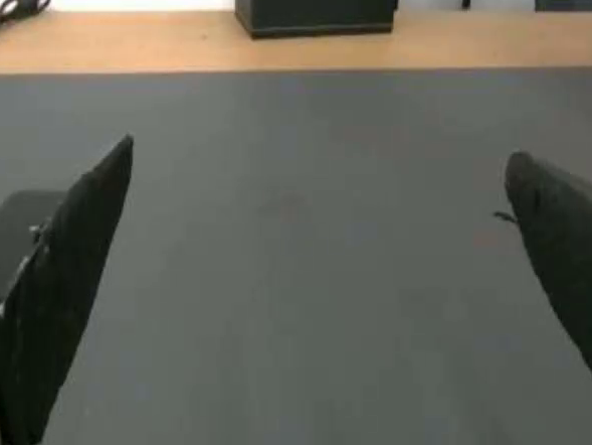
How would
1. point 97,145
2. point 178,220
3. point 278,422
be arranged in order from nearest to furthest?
point 278,422, point 178,220, point 97,145

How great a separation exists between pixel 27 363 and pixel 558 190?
0.110m

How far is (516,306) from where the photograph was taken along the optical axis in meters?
0.256

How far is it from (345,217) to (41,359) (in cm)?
23.2

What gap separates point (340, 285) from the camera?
0.261 m

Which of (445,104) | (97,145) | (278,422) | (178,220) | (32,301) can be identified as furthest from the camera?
(445,104)

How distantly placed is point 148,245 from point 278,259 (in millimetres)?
75

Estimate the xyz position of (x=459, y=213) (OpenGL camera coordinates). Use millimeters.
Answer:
(105, 5, -318)

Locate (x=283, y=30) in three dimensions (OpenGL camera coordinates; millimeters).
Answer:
(-15, 184, -610)

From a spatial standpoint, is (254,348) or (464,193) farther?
(464,193)

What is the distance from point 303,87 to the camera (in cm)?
47.4

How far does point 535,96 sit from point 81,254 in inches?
18.75

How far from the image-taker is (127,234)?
28.5cm

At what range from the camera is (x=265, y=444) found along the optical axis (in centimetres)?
19.4

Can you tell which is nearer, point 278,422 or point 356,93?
point 278,422

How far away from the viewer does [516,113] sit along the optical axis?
0.443 meters

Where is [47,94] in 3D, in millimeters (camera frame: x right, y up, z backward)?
(-229, 89, -437)

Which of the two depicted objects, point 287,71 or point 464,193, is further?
point 287,71

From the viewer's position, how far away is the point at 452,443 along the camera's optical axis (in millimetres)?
198

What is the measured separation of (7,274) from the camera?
0.082 m

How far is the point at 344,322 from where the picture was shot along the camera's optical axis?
0.794 feet

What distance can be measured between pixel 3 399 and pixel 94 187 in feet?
0.128

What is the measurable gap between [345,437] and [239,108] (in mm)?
278
